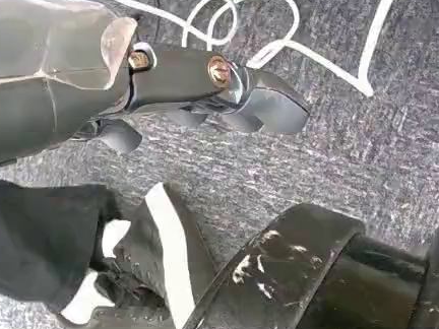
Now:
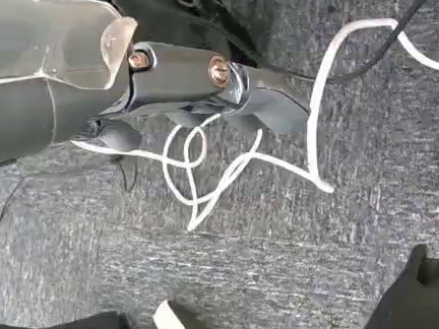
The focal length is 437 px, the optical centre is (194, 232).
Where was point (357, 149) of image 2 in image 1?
[395, 63]
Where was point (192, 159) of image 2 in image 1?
[216, 37]
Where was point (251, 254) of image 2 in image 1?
[257, 152]
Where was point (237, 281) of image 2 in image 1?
[236, 177]
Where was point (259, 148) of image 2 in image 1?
[292, 40]
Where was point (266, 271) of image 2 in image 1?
[269, 173]
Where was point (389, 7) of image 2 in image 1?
out of view
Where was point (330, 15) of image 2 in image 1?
out of view
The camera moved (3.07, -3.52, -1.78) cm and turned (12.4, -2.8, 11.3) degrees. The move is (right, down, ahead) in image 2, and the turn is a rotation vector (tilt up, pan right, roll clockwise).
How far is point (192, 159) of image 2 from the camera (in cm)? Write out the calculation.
Same point in image 1: (216, 37)
Lens distortion: small
Corrected for the turn = (216, 37) rotated by (-12.4, 2.8, -11.3) degrees = (208, 139)
Shift in y = 139 - 159 = -20 px
Pixels from centre = 139 - 232 = -93 px
Depth = (focal length × move down - pixels from centre × move ahead) / shift = (437 × (-3.52) - (-93) × (-1.78)) / (-20) = (-1538.24 - 165.54) / (-20) = -1703.78 / (-20) = 85.2 cm
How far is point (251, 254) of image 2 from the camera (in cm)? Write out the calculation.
Same point in image 1: (257, 152)
Lens distortion: small
Corrected for the turn = (257, 152) rotated by (-12.4, 2.8, -11.3) degrees = (270, 234)
Shift in y = 234 - 254 = -20 px
Pixels from centre = 234 - 232 = 2 px
Depth = (focal length × move down - pixels from centre × move ahead) / shift = (437 × (-3.52) - 2 × (-1.78)) / (-20) = (-1538.24 - (-3.56)) / (-20) = -1534.68 / (-20) = 76.7 cm
